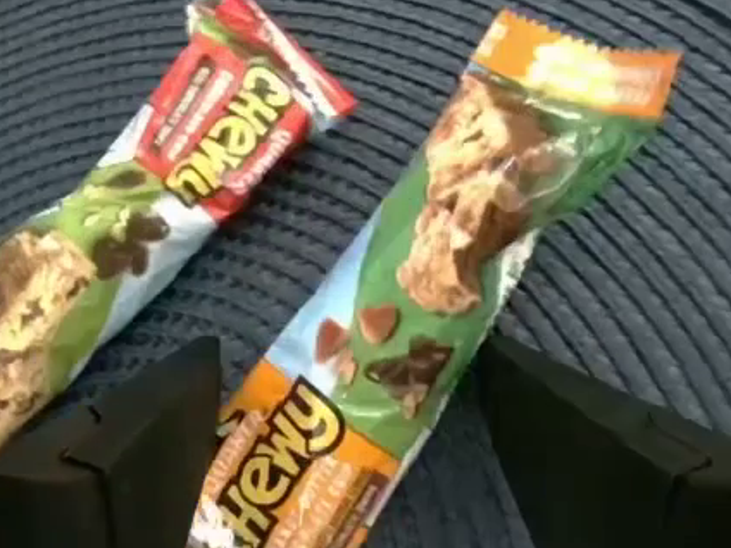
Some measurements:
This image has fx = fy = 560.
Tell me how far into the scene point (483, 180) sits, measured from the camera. 0.10 m
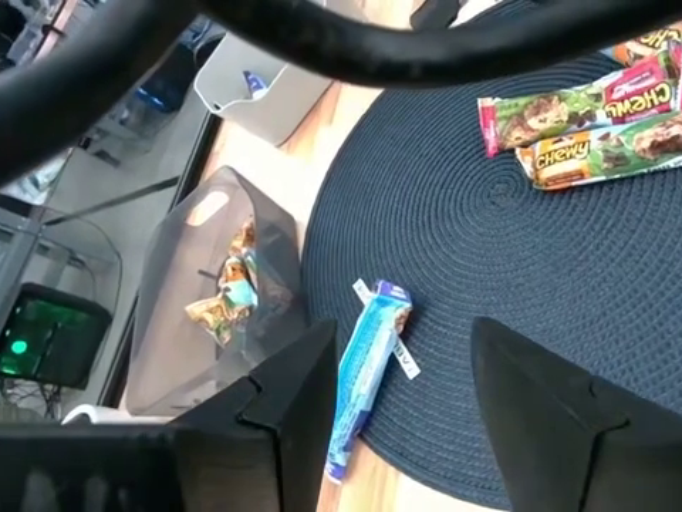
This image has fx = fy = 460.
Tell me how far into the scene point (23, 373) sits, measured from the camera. 2.40 m
